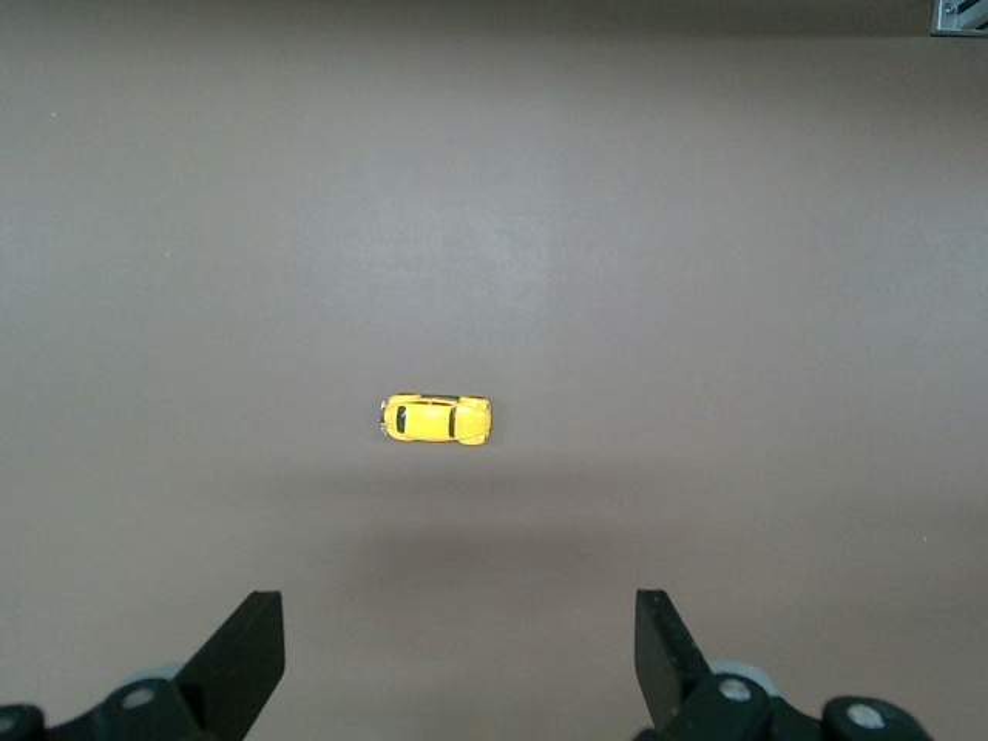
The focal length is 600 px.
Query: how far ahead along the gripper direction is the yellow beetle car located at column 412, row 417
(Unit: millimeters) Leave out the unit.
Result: 417
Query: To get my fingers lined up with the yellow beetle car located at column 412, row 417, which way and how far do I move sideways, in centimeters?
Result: left 7.4
